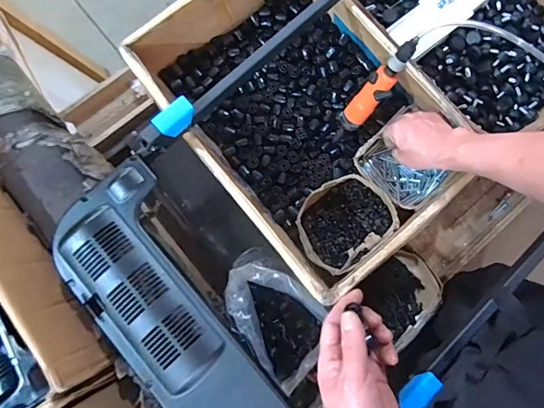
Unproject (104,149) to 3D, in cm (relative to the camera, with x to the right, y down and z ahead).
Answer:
(-31.4, -11.4, 86.8)

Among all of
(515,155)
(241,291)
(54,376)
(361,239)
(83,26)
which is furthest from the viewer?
(83,26)

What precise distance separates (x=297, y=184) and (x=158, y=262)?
0.899 feet

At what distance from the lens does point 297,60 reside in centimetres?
76.5

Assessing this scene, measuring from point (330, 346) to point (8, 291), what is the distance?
1.304 feet

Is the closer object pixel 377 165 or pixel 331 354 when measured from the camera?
pixel 331 354

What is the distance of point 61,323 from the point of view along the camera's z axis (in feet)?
2.083

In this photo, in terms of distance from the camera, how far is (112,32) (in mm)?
1664

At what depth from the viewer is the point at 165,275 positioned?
58.3 cm

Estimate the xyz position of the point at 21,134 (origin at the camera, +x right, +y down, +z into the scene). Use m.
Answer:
(-0.368, -0.112, 0.694)

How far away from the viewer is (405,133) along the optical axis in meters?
0.604

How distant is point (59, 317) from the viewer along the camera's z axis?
640 millimetres

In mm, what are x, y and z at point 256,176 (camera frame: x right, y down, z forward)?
(-22, -55, 770)

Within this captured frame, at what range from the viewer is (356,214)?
0.742 meters

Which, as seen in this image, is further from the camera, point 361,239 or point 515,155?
point 361,239

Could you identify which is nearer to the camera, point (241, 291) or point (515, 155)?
point (515, 155)

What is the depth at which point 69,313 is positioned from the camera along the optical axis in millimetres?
663

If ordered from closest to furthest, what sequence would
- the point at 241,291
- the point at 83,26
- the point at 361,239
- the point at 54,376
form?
the point at 54,376
the point at 241,291
the point at 361,239
the point at 83,26

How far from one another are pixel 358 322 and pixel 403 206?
0.950ft

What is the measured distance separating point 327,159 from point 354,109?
122 millimetres

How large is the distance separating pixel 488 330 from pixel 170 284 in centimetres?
40.5

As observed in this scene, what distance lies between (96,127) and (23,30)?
16.43 inches

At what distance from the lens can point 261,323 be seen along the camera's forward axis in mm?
702
